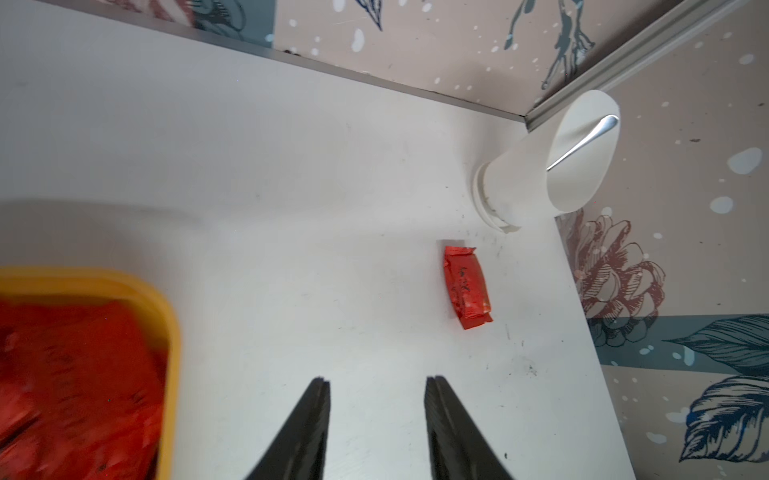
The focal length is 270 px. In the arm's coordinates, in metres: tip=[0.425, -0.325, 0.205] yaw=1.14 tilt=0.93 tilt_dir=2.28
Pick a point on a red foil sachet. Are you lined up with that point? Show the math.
Red foil sachet: at (466, 284)
Going straight down, the gripper lands at: (282, 357)
Gap right in the picture ≈ 0.219 m
Gap up in the picture ≈ 0.079 m
Picture right, in the arm's axes = (cos(yaw), sin(yaw)) = (cos(1.14), sin(1.14)) = (0.418, 0.909)
Picture up, in the arm's axes = (-sin(yaw), cos(yaw)) = (-0.909, 0.418)
Move = gap right * picture right + gap up * picture up = 0.219 * (0.418, 0.909) + 0.079 * (-0.909, 0.418) = (0.020, 0.232) m
Target = tip + move = (0.425, -0.325) + (0.020, 0.232) = (0.445, -0.093) m
Length of the move = sqrt(0.020^2 + 0.232^2) = 0.233 m
Lined up (within 0.02 m)? 0.233 >= 0.02, so no
